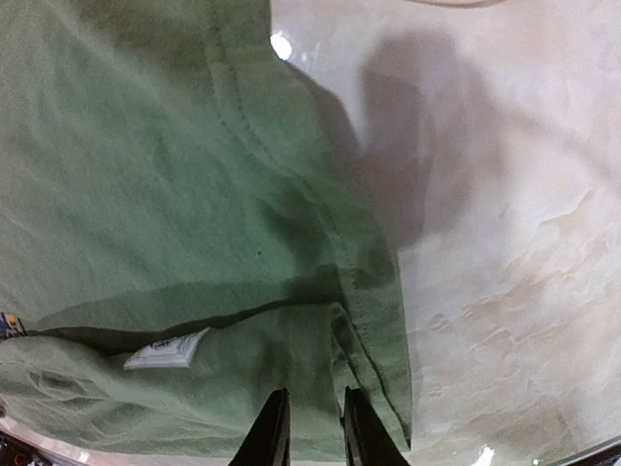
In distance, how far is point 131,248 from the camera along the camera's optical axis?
0.427 feet

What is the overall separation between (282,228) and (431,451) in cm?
18.3

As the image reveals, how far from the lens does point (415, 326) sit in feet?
0.437

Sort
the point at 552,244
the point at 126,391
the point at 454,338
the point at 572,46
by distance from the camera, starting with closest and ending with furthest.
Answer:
the point at 572,46 < the point at 552,244 < the point at 454,338 < the point at 126,391

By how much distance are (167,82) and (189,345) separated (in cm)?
11.0

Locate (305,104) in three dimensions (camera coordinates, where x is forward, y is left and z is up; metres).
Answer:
(0.098, 0.002, 0.039)

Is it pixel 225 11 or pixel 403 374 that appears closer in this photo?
pixel 225 11

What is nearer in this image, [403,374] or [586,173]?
[586,173]

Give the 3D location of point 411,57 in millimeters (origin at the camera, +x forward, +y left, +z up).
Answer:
(90, -31, 53)

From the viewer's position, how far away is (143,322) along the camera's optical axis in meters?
0.149

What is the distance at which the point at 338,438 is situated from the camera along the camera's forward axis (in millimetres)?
164

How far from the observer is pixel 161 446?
21.0 centimetres

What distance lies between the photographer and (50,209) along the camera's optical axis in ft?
0.405

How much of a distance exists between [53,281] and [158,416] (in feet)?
0.355

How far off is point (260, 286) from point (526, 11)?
13.9 cm

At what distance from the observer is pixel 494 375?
5.68 inches

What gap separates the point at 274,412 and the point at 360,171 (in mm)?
76

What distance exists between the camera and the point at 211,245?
0.127m

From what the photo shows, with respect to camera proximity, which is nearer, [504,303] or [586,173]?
[586,173]

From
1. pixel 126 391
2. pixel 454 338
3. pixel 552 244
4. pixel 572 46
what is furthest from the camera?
pixel 126 391

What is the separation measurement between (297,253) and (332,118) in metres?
0.050

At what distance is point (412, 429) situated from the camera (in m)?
0.169

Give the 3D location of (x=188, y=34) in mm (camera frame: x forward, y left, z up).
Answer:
(91, 39, 64)
